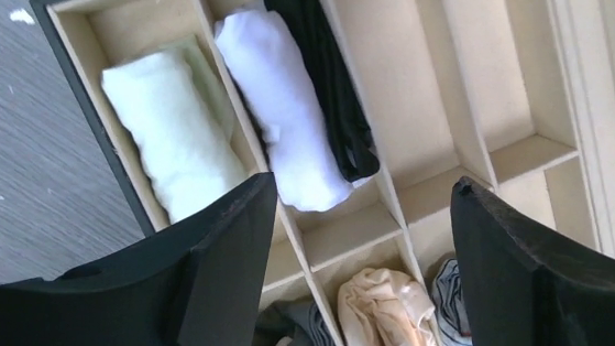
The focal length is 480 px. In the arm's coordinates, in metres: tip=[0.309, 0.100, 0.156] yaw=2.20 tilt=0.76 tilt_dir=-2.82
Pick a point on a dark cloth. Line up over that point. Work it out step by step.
Dark cloth: at (298, 8)
Where the gripper would land: (314, 135)
Error right in the picture ≈ -0.002 m
Error up in the picture ≈ 0.061 m
Picture right, in the arm's axes = (cos(yaw), sin(yaw)) = (cos(2.20), sin(2.20)) = (-0.589, 0.808)
Picture up, in the arm's axes = (-sin(yaw), cos(yaw)) = (-0.808, -0.589)
Move = error right * picture right + error up * picture up = -0.002 * (-0.589, 0.808) + 0.061 * (-0.808, -0.589) = (-0.048, -0.038) m
Target = tip + move = (0.309, 0.100) + (-0.048, -0.038) = (0.261, 0.062) m
Length of the move = sqrt((-0.048)^2 + (-0.038)^2) = 0.061 m
Lined up already (within 0.02 m)? 0.061 >= 0.02, so no
